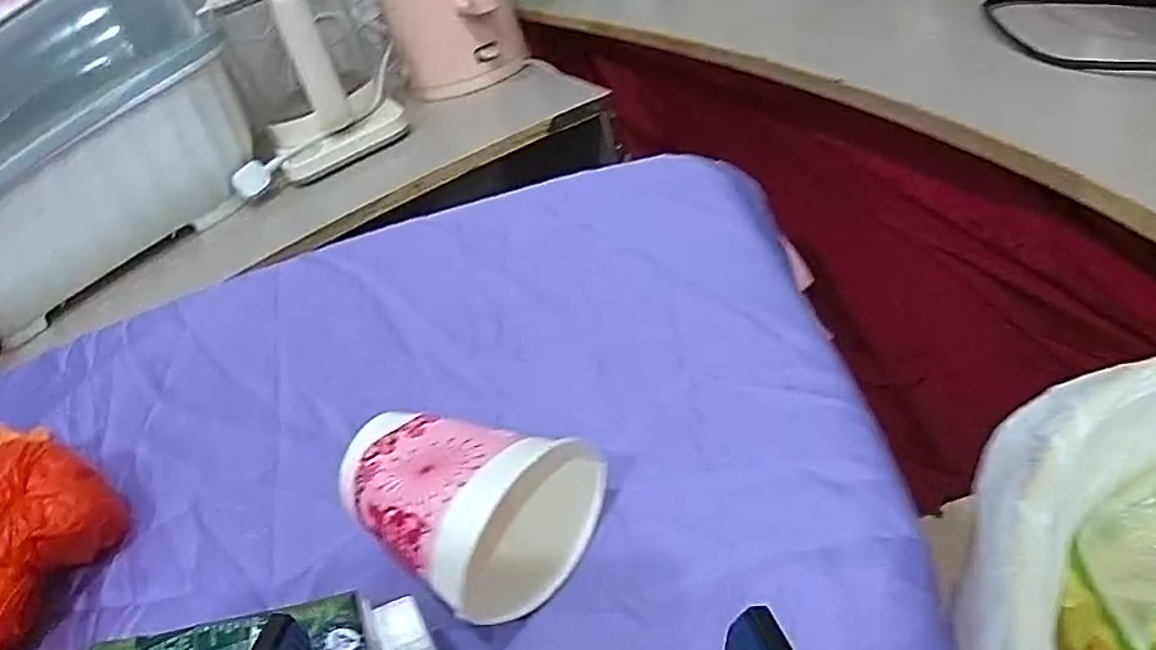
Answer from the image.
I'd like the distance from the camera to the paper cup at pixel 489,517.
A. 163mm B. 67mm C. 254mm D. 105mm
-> C. 254mm
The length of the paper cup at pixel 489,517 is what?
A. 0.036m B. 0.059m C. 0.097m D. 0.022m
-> C. 0.097m
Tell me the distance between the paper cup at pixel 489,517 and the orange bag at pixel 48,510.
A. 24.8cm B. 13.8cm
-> A. 24.8cm
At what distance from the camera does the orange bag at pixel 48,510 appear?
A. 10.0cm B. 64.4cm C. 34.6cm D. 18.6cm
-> C. 34.6cm
